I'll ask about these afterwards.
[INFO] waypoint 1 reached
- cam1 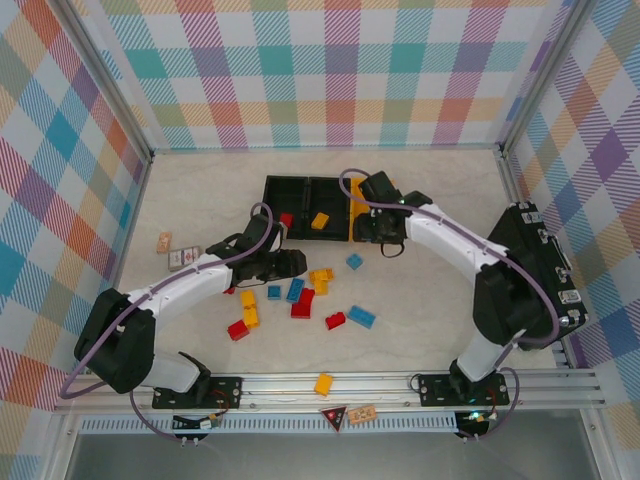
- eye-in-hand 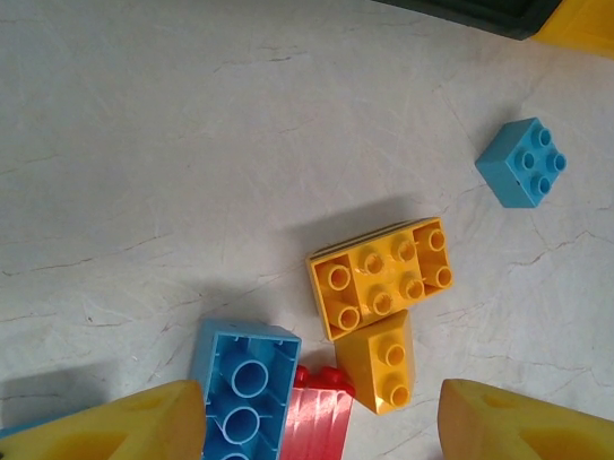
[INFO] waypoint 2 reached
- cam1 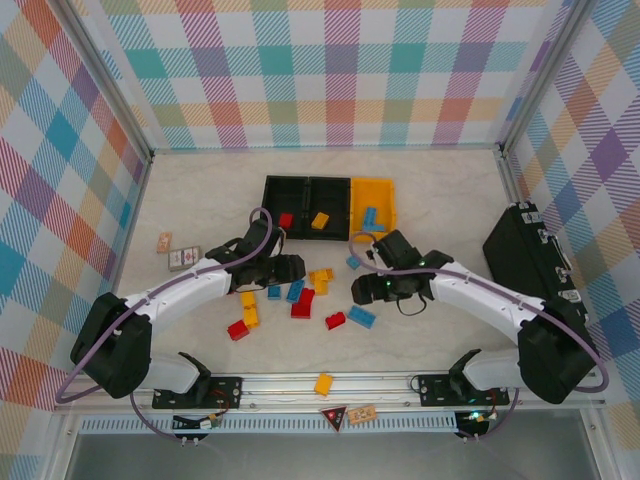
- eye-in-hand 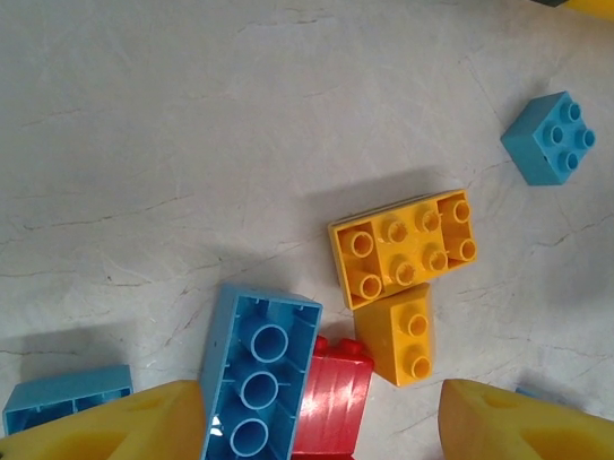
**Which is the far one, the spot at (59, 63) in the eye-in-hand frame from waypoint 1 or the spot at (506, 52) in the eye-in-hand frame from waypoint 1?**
The spot at (506, 52) in the eye-in-hand frame from waypoint 1.

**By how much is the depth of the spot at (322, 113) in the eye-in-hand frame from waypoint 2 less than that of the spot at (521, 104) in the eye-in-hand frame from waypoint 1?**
0.058 meters.

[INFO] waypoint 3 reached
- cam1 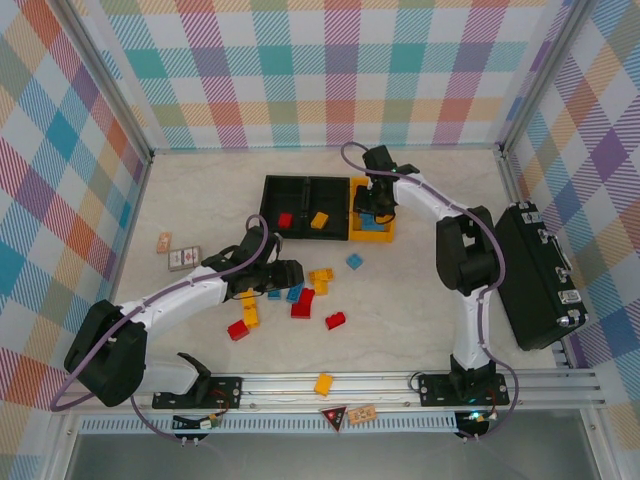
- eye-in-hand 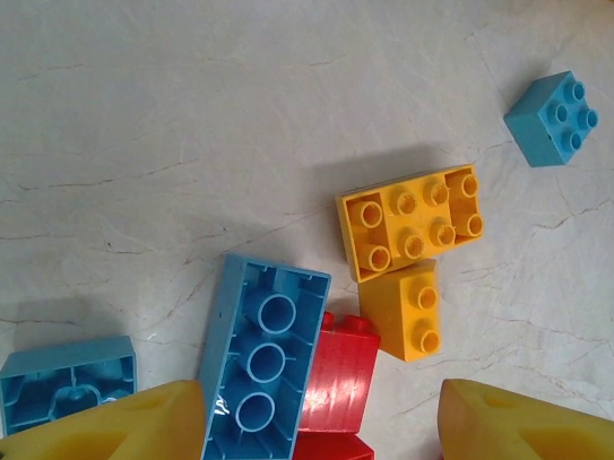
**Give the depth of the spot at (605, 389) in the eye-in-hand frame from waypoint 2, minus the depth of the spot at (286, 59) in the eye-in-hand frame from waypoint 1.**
0.086 meters.

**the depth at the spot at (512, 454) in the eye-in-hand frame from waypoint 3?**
~0.060 meters.

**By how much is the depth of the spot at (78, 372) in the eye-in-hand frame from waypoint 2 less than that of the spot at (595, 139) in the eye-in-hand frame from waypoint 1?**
0.119 meters.

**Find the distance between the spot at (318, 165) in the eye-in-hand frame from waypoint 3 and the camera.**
~0.170 meters.

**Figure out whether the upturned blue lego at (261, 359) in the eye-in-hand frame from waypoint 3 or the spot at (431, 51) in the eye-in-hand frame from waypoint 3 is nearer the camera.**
The upturned blue lego at (261, 359) in the eye-in-hand frame from waypoint 3.

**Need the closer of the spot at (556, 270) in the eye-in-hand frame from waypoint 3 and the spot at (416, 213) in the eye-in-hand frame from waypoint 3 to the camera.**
The spot at (416, 213) in the eye-in-hand frame from waypoint 3.

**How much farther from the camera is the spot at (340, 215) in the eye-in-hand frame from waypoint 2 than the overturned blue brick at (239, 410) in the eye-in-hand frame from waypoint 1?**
0.028 meters.

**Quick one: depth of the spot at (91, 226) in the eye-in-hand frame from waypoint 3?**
~0.137 meters.

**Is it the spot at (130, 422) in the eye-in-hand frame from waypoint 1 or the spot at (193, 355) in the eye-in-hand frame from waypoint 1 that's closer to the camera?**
The spot at (130, 422) in the eye-in-hand frame from waypoint 1.

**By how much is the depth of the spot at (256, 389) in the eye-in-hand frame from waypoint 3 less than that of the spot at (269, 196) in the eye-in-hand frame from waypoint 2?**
0.027 meters.

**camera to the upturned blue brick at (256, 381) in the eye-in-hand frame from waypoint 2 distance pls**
~0.151 meters.

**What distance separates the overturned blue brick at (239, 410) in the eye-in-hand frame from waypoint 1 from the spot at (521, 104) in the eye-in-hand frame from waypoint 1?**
~0.205 meters.

